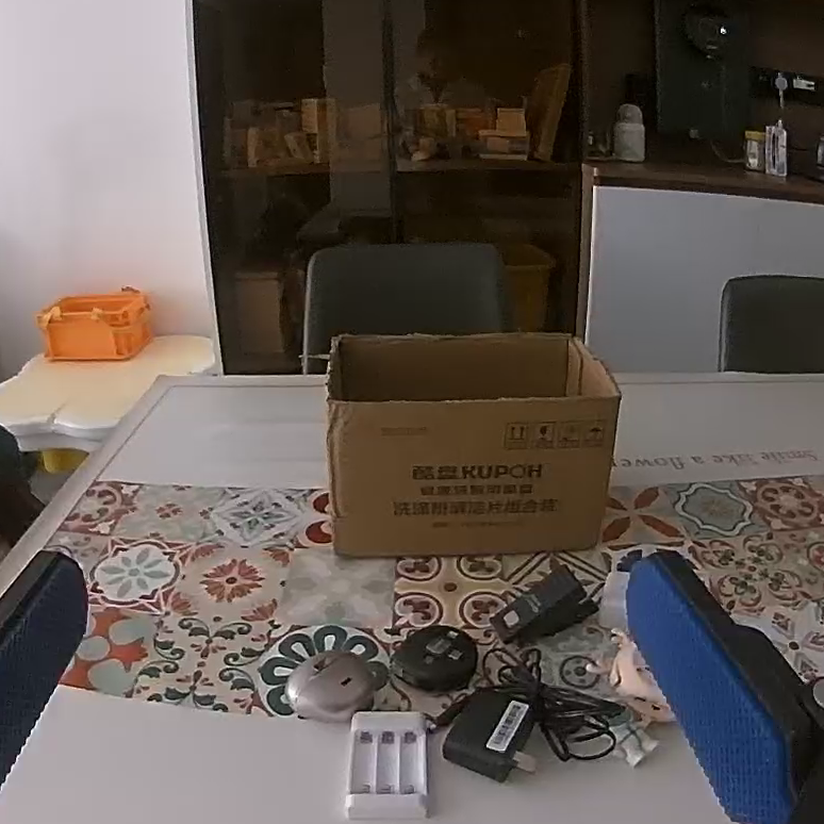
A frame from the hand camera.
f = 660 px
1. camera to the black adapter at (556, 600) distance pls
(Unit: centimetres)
Looks like 42.3 centimetres.
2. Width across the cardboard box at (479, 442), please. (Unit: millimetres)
227 millimetres or so.
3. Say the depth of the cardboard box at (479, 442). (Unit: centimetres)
Roughly 49.3 centimetres.
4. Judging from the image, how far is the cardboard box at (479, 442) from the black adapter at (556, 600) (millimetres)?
135 millimetres or so.
